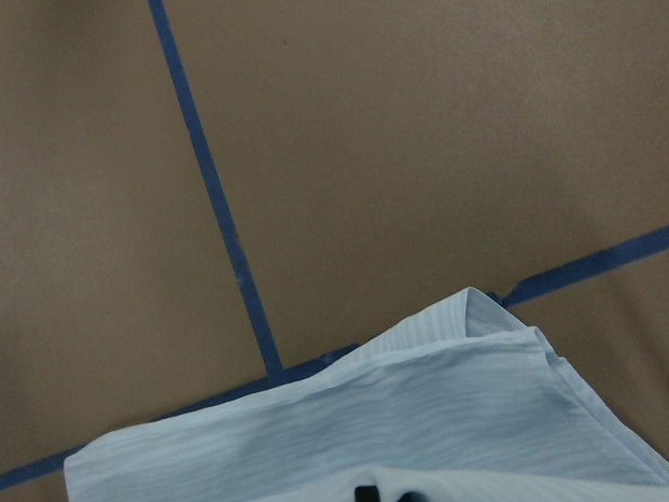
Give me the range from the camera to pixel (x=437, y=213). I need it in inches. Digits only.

10.2

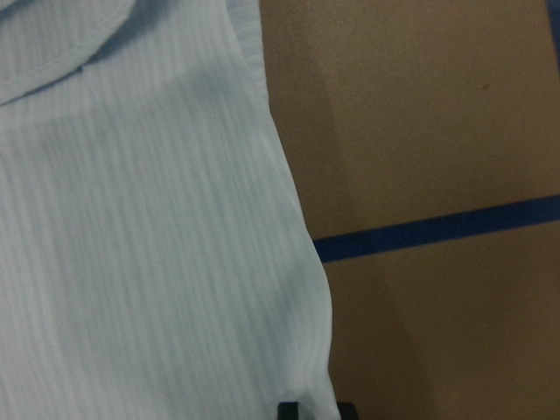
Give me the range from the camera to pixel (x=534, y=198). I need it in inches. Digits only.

6.2

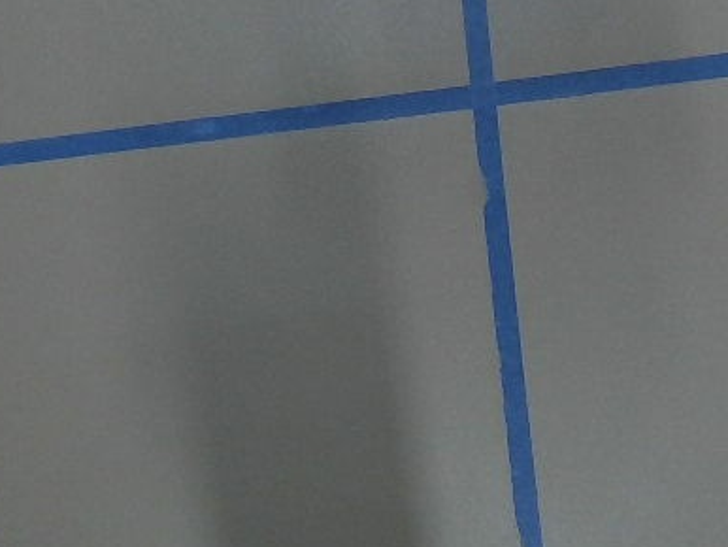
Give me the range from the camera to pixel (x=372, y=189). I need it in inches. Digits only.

14.6

